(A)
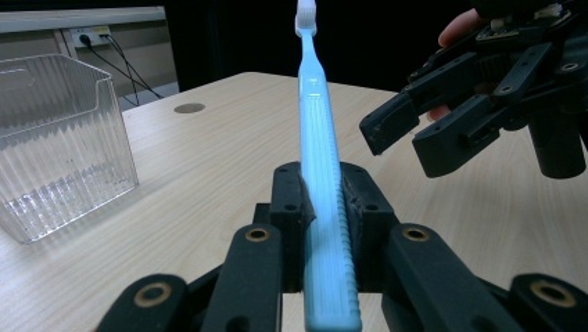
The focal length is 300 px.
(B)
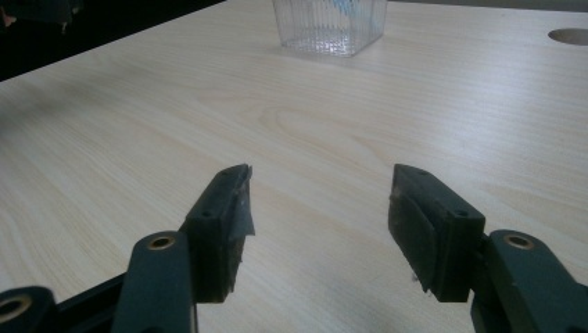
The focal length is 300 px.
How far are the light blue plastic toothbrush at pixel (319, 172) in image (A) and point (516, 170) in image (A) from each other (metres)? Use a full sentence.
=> distance from the light blue plastic toothbrush at pixel (319, 172) in image (A) to point (516, 170) in image (A) is roughly 0.326 m
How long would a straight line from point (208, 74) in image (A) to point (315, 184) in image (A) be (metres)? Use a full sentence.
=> The distance separating point (208, 74) in image (A) and point (315, 184) in image (A) is roughly 1.594 m.
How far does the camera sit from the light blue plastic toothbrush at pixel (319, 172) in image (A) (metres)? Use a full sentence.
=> The estimated depth of the light blue plastic toothbrush at pixel (319, 172) in image (A) from the camera is 0.082 m.
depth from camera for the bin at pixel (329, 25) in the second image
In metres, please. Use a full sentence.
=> From the lens, the bin at pixel (329, 25) in the second image is about 0.306 m away.
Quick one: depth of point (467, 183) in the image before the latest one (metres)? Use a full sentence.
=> From where the picture was taken, point (467, 183) in the image before the latest one is about 0.295 m away.
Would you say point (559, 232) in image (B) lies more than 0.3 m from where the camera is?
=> no
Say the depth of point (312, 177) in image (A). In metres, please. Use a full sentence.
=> The distance between the lens and point (312, 177) in image (A) is 0.081 m.
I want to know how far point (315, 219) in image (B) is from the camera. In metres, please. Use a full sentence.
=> Along the camera's viewing axis, point (315, 219) in image (B) is 0.162 m out.
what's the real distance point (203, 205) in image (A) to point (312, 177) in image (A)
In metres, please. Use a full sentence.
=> The distance separating point (203, 205) in image (A) and point (312, 177) in image (A) is roughly 0.206 m.
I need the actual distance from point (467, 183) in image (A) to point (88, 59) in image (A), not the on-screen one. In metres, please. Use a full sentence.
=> The distance from point (467, 183) in image (A) to point (88, 59) in image (A) is 1.706 m.
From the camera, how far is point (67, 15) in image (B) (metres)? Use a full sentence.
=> Point (67, 15) in image (B) is at a depth of 0.269 m.
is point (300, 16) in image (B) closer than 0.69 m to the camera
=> yes
